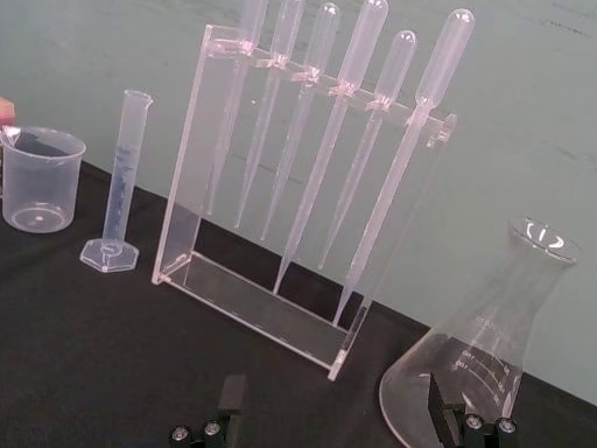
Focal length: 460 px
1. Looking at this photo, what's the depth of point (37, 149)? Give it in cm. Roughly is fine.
The depth is 37 cm.
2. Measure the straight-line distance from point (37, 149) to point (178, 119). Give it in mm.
About 388 mm.
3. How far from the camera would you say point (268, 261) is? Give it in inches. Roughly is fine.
Looks like 17 in.
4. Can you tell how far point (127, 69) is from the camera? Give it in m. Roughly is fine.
Roughly 0.75 m from the viewpoint.
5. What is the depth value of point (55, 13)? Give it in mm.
Its depth is about 762 mm.
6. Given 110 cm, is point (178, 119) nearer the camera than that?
yep
